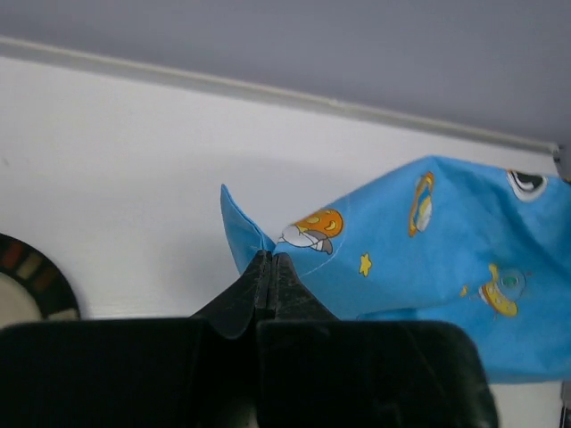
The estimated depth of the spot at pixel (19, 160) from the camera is 0.371 m.
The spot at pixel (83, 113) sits 0.411 m from the camera.
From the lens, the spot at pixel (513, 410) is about 0.479 m away.
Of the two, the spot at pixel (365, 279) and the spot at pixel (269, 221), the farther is the spot at pixel (269, 221).
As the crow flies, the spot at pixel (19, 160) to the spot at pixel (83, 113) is 0.088 m.
